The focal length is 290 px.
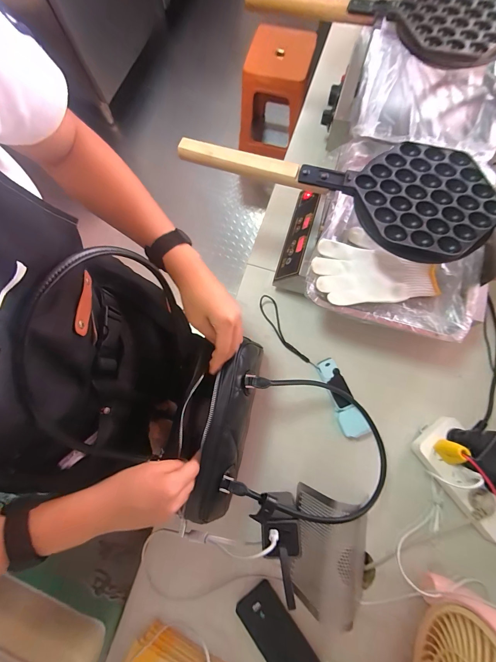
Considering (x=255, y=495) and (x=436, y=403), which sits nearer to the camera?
(x=255, y=495)

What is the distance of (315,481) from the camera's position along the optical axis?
525 millimetres

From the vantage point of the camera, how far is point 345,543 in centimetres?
50.5

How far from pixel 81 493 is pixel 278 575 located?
36.5 cm

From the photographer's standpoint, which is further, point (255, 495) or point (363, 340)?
point (363, 340)

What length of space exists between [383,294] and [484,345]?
243mm

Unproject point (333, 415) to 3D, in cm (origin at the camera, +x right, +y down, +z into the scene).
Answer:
(16.3, 16.0, 54.9)

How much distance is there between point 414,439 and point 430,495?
92 mm

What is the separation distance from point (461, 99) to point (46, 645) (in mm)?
1169

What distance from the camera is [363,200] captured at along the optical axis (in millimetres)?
404

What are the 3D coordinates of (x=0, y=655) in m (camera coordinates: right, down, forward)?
(-0.335, 0.439, 0.392)

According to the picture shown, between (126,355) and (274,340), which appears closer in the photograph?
(126,355)

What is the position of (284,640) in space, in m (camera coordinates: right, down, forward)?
(0.058, 0.487, 0.456)

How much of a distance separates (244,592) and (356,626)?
18.8 centimetres

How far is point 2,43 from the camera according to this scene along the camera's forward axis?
0.674ft

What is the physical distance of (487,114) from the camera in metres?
0.531

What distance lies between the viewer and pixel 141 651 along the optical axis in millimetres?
462

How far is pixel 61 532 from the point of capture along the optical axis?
0.980 feet

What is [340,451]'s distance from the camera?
0.537m

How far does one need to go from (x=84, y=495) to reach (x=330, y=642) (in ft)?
1.506

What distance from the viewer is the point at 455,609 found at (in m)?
0.396
